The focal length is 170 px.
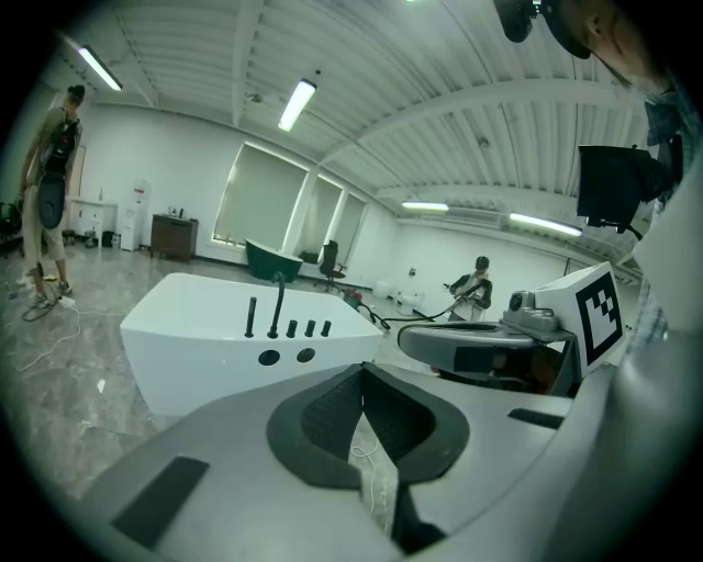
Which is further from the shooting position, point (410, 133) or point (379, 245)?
point (379, 245)

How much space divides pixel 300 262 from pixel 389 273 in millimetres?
3015

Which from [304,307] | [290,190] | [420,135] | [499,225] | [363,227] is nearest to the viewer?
[304,307]

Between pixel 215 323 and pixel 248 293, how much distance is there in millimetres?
448

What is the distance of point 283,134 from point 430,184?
3.148 m

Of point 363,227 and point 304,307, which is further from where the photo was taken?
point 363,227

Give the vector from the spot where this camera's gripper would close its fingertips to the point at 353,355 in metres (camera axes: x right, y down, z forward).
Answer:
(-0.023, 0.493, 0.971)

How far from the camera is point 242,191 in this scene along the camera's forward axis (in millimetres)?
2901

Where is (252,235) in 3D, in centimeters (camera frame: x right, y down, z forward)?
(-233.3, -92.4, 334.5)

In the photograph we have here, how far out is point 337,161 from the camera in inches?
132.59

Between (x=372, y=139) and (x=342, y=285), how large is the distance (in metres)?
3.624

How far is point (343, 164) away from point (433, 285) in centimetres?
375.3

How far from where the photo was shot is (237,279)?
2.653m

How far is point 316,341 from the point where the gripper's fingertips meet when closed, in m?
0.849

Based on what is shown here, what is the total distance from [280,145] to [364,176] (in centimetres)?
202.6

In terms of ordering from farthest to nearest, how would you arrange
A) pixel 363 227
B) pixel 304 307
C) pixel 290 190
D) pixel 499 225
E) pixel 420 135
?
pixel 363 227 > pixel 290 190 > pixel 499 225 > pixel 420 135 > pixel 304 307

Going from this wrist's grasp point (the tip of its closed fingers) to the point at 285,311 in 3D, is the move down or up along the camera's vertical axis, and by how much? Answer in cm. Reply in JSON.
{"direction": "down", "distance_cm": 17.9}

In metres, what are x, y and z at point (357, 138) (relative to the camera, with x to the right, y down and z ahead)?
(0.033, -2.118, 2.123)

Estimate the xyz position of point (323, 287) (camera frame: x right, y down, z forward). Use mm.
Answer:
(-788, 268, 4050)

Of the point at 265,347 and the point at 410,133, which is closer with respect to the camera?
the point at 265,347

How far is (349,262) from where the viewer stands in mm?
4775

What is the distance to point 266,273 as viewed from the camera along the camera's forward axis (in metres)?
3.076

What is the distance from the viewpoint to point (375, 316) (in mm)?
3057

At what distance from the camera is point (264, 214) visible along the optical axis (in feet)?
10.965

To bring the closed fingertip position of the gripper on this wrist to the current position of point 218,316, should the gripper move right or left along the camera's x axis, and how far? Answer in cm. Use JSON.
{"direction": "left", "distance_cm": 70.5}

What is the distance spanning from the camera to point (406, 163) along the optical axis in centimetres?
255.8

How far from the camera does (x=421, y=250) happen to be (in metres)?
4.550
